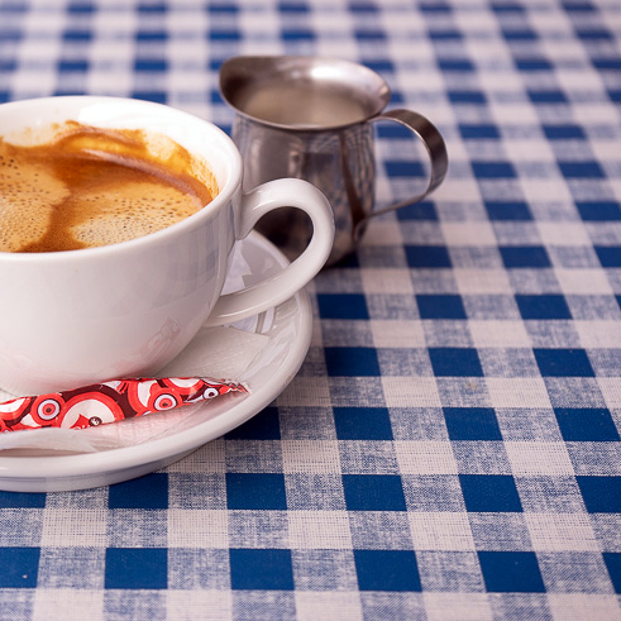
### Before the grasp: does the metal creamer pitcher at (319, 137) fit within a 7in grip aperture? (yes/no)
yes

### Say how far the white coffee cup at (98, 282) is from the metal creamer pitcher at (319, 137).
approximately 5.1in

### What's the camera depth reading for the white coffee cup at (98, 282)?
approximately 15.3in

### The white saucer at (71, 468) or the metal creamer pitcher at (319, 137): which one is nearer the camera?
the white saucer

